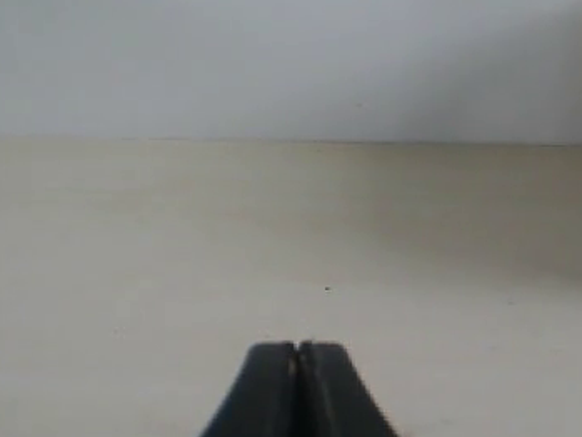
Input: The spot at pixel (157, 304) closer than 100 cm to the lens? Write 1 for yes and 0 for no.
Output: 1
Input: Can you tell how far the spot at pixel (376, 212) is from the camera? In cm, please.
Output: 58.7 cm.
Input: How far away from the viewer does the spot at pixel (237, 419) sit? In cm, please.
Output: 9.3 cm.
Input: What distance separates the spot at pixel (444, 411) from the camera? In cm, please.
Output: 41.5 cm.
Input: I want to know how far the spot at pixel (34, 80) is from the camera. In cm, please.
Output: 67.5 cm.
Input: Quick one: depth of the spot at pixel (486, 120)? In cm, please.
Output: 65.2 cm.
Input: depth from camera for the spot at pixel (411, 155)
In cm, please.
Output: 66.1 cm.
